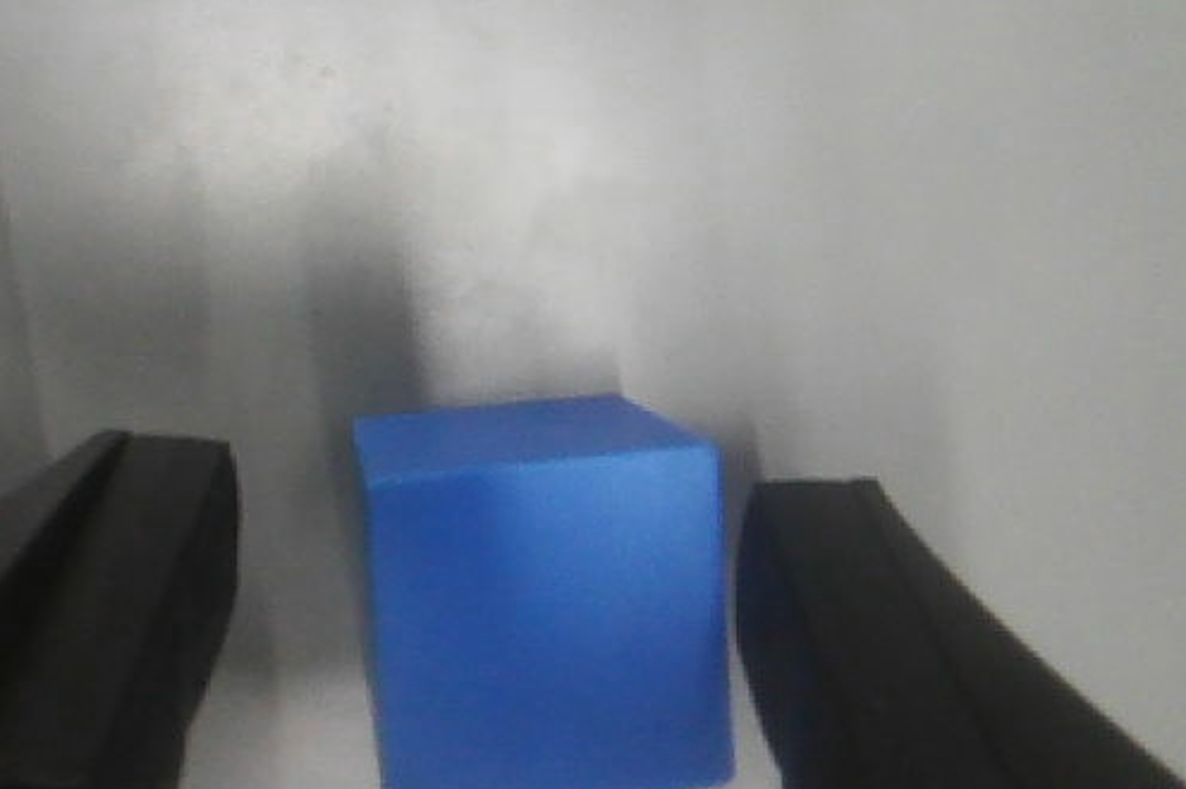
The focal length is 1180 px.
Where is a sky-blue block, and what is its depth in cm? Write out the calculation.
Position in the image: (546, 534)
Edge pixels: (371, 623), (722, 599)
Span in the image = √((722 - 371)² + (623 - 599)²) = 352 px
Physical span ≈ 3.5 cm
Distance from the camera = focal length · physical span / span in the image = 1180 · 3.5 / 352 = 11.7 cm
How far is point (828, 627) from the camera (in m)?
0.095
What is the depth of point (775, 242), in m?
0.156
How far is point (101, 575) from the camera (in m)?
0.094
